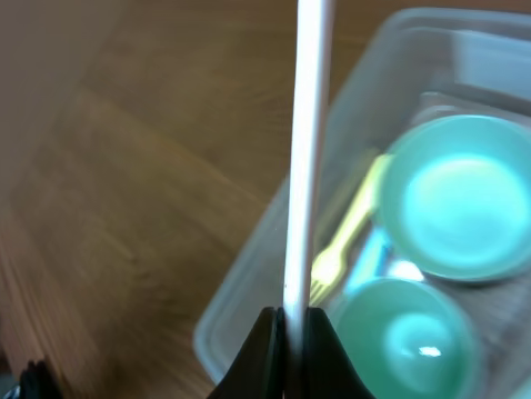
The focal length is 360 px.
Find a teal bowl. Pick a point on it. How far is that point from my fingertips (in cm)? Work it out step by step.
Where the fingertips would meet: pixel (290, 330), depth ≈ 9.5 cm
Teal bowl: pixel (470, 193), depth ≈ 28.9 cm
Forward = object depth − fingertip depth = 28.9 − 9.5 = 19.4 cm
Right of the fingertips ≈ 14.5 cm
Down from the fingertips ≈ -3.8 cm
Total distance = √(forward² + right² + down²) = √(19.4² + 14.5² + (-3.8)²) = 24.5 cm
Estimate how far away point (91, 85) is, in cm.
74.6
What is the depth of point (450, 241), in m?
0.284
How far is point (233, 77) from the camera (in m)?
0.520
